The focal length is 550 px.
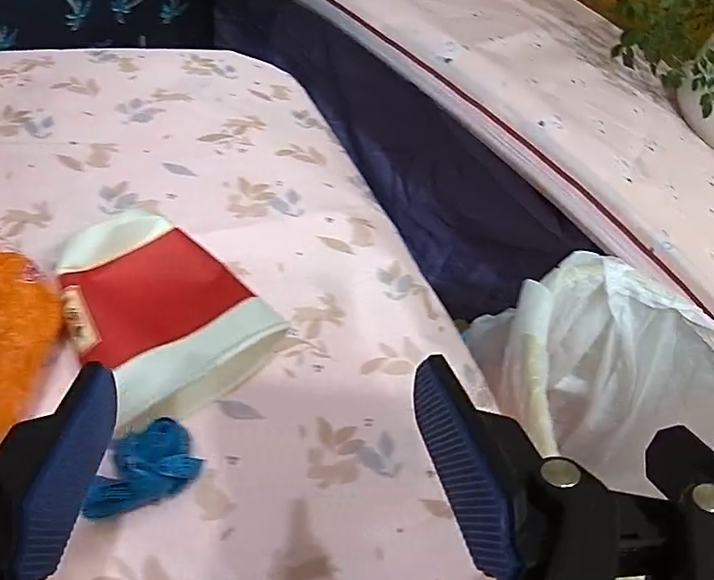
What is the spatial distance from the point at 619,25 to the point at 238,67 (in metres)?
0.841

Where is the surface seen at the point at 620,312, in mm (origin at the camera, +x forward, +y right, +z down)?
(403, 210, 23)

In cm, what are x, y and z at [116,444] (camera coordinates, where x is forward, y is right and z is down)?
(18.8, -8.8, 6.1)

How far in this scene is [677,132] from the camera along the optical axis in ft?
2.047

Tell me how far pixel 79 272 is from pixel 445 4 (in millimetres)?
553

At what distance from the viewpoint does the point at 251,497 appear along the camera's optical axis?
0.214 m

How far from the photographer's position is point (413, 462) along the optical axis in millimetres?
250

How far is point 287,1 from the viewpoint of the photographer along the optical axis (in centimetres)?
66.5

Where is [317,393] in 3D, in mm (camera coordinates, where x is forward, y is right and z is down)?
(256, -17, 49)

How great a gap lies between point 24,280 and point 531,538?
0.211 meters

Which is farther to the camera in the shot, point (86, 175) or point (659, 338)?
point (659, 338)

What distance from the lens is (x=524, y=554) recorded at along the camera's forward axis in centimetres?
7.2

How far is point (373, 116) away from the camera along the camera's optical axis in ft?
2.269

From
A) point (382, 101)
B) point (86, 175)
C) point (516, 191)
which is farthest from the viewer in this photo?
point (382, 101)

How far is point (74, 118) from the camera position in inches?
11.98

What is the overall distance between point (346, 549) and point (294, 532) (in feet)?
0.077

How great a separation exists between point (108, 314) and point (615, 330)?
37.5cm

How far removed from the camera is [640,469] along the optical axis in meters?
0.444

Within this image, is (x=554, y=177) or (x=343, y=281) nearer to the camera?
(x=343, y=281)

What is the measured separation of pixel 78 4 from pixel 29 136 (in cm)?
38.8

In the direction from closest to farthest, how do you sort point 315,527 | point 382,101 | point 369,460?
point 315,527
point 369,460
point 382,101

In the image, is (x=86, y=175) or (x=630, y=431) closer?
(x=86, y=175)

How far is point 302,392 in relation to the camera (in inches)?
9.97
